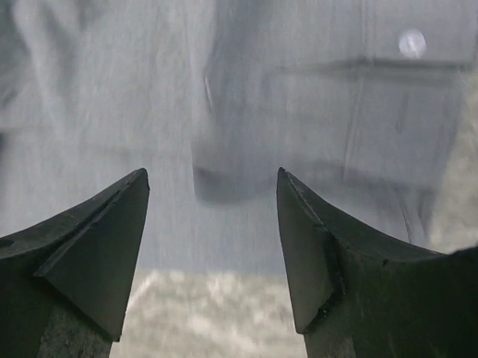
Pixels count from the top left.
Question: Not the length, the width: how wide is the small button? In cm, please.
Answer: 1.4

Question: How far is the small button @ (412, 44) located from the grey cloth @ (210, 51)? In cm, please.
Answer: 11.0

